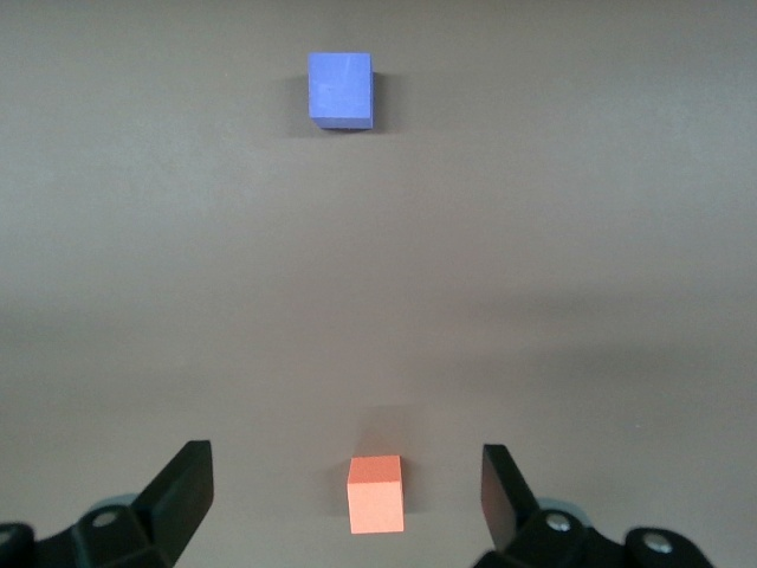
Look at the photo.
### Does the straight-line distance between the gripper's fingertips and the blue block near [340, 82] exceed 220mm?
yes

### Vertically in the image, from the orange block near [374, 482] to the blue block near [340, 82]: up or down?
up

